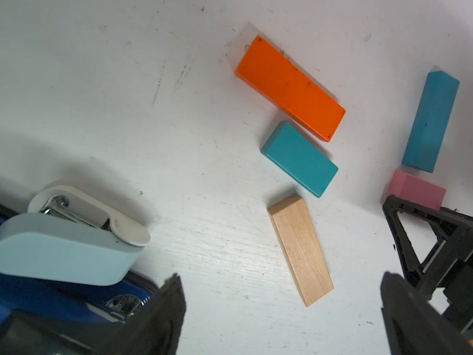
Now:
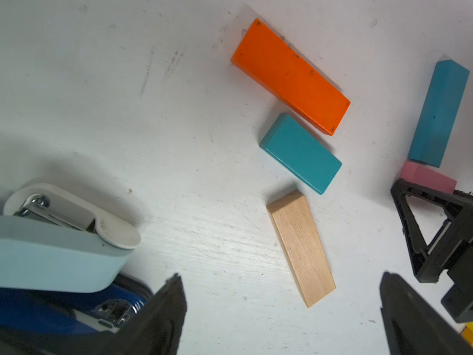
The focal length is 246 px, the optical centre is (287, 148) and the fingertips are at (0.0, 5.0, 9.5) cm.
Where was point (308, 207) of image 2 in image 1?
[306, 210]
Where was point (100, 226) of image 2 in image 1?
[114, 225]
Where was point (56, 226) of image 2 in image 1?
[76, 223]
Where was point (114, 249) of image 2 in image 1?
[127, 246]
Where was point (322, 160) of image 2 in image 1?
[319, 166]
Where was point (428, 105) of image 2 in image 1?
[421, 113]
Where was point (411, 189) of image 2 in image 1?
[402, 206]
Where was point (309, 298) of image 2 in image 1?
[308, 298]
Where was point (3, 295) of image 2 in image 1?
[28, 285]
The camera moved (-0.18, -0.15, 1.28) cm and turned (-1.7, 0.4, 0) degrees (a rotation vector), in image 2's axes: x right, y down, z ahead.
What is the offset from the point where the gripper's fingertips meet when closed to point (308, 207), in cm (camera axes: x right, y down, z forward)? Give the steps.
Match in image 1: (306, 210)
Lens distortion: small
With the camera's turn undone = (306, 210) rotated by (1.7, -0.4, 0) degrees = (304, 202)
Shift in y = 202 − 207 = -5 px, too small to triangulate
Depth by eye ≈ 19.2 cm
Right of the camera ≈ 1.6 cm
Down from the camera ≈ 4.3 cm
From the fingertips = (right, down, depth) − fingertips = (1.6, 4.3, 19.2) − (0.0, 5.0, 9.5) = (1.6, -0.7, 9.7) cm
Between the fingers? no
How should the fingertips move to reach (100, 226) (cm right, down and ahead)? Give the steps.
Match in image 1: (114, 225)
Lens distortion: small
With the camera's turn undone = (114, 225) rotated by (1.7, -0.4, 0) degrees = (113, 217)
Shift in x = 113 − 100 = 13 px
Pixels from centre = 113 − 287 = -174 px
Depth = (focal length × move right − pixels from centre × move ahead) ÷ shift = (246 × (-0.18) − (-174) × 1.28) ÷ 13 = (-44.28 − (-222.72)) ÷ 13 = 178.44 ÷ 13 = 13.7 cm
Right of the camera ≈ -10.4 cm
Down from the camera ≈ 4.1 cm
From the fingertips = (right, down, depth) − fingertips = (-10.4, 4.1, 13.7) − (0.0, 5.0, 9.5) = (-10.4, -0.9, 4.2) cm
Between the fingers? no
